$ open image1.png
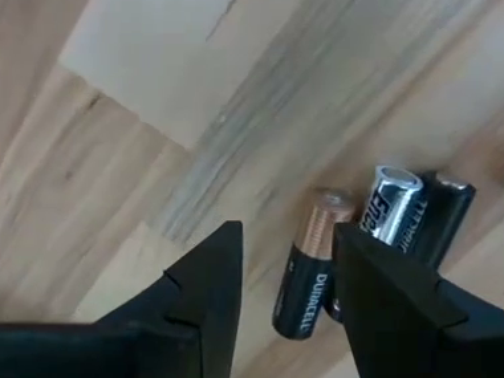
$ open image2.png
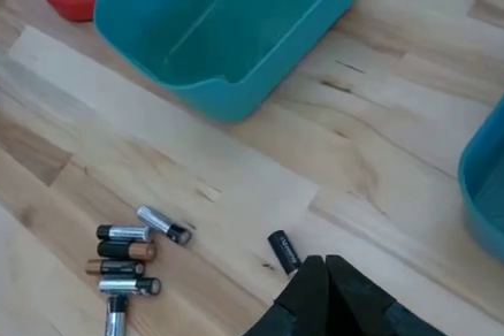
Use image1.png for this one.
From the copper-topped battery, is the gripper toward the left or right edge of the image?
left
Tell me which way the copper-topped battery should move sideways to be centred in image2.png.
right
